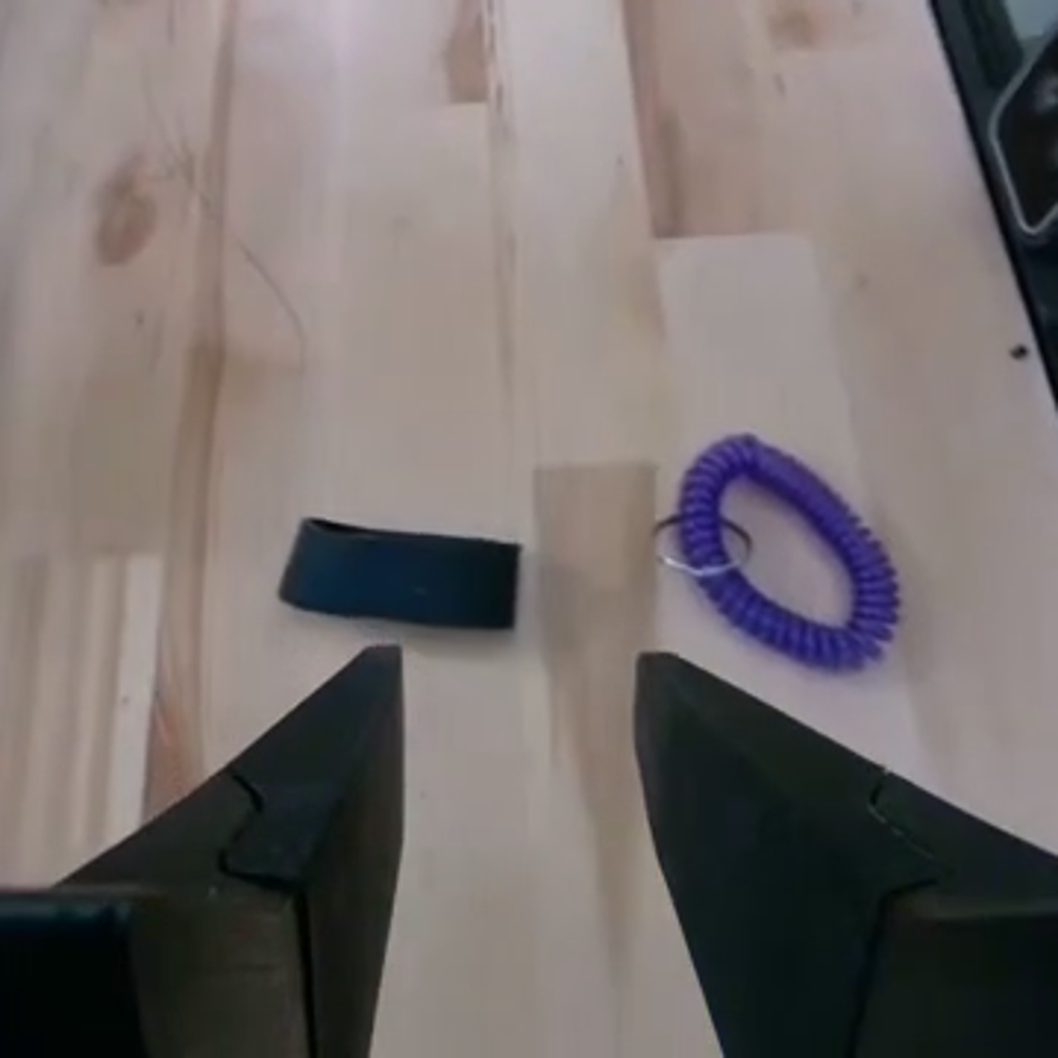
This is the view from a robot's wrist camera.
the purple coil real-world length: 6.0 centimetres.
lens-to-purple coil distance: 21.2 centimetres.
